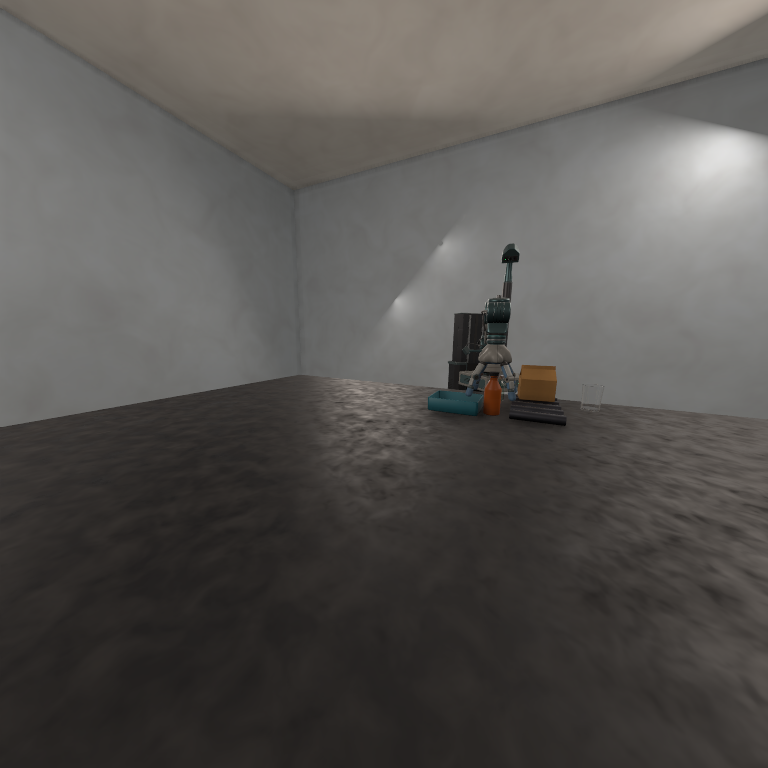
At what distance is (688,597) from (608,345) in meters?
2.903

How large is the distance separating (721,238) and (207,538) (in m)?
3.604

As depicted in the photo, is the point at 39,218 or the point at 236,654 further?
the point at 39,218

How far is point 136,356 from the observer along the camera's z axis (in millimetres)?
2431

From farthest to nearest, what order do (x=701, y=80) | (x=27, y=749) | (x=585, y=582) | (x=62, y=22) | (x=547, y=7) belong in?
(x=701, y=80) > (x=62, y=22) > (x=547, y=7) > (x=585, y=582) > (x=27, y=749)

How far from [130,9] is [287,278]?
2323 mm

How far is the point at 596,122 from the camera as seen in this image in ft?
7.797

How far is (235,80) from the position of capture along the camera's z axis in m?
2.161

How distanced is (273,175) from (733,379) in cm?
501.7

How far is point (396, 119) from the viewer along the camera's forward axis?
2.538m

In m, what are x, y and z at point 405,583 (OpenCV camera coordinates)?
(0.024, 0.227, 0.320)

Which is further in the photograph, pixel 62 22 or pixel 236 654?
pixel 62 22

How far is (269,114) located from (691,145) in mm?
3437

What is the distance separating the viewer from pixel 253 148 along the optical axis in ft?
9.710

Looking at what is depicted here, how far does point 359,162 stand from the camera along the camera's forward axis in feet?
10.444

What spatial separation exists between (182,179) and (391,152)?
2073 mm

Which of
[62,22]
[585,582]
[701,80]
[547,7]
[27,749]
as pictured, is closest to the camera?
[27,749]

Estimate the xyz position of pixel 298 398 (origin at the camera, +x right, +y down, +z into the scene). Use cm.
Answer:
(-36.9, 6.3, 121.3)

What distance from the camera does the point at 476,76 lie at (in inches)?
82.94

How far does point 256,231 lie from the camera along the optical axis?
11.054 feet

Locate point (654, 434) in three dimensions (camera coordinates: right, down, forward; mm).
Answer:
(783, 146, 815)

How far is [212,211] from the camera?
2.893m
